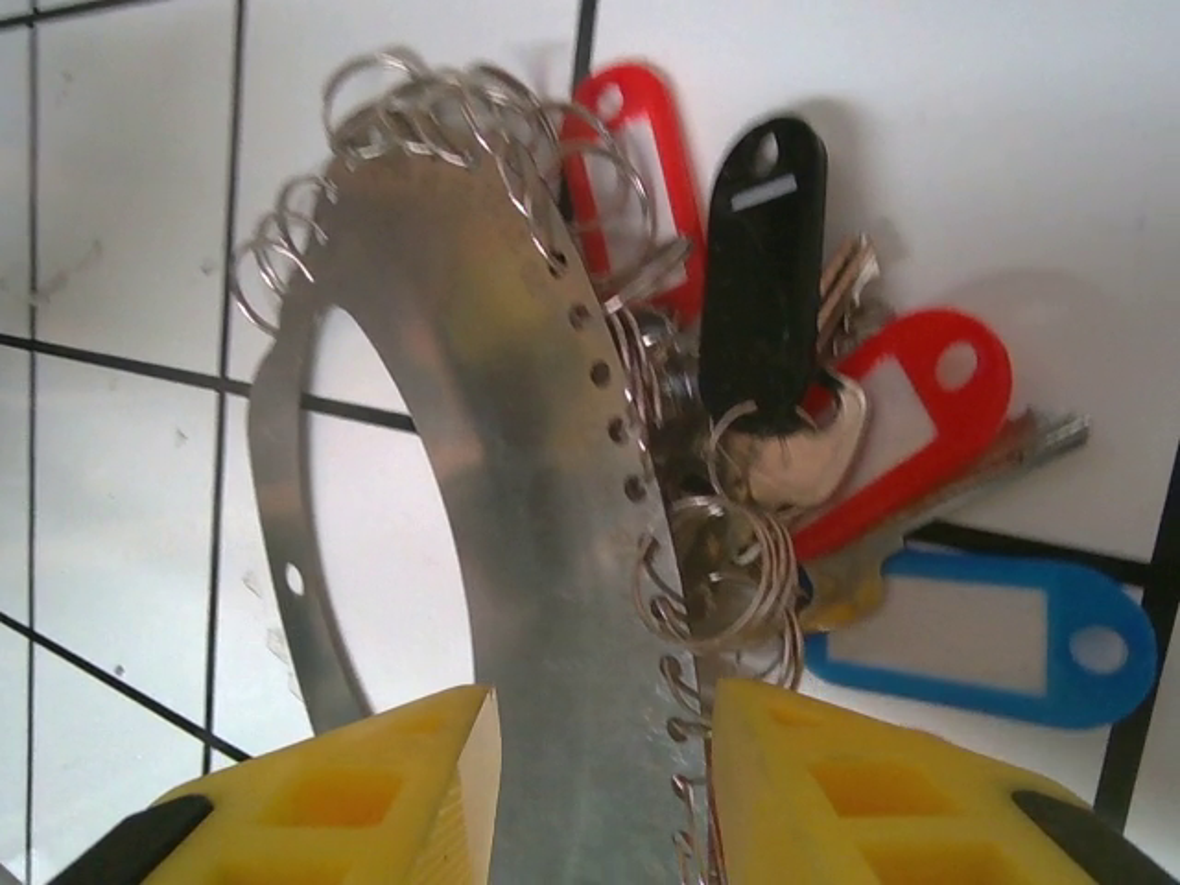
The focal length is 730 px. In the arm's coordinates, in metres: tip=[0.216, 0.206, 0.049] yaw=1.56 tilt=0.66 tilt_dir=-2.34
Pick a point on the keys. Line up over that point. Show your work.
Keys: at (821, 452)
Spot straight below the gripper: (686, 660)
Offset right in the image ≈ 0.021 m
Offset up in the image ≈ 0.032 m
Image right, in the arm's axes = (cos(yaw), sin(yaw)) = (cos(1.56), sin(1.56)) = (0.011, 1.000)
Image up, in the arm's axes = (-sin(yaw), cos(yaw)) = (-1.000, 0.011)
Move = offset right · image right + offset up · image up = 0.021 · (0.011, 1.000) + 0.032 · (-1.000, 0.011) = (-0.032, 0.021) m
New position = tip + move = (0.216, 0.206) + (-0.032, 0.021) = (0.184, 0.227) m
Distance to move = √((-0.032)² + 0.021²) = 0.038 m
Lined up already (within 0.02 m)? 0.038 ≥ 0.02, so no
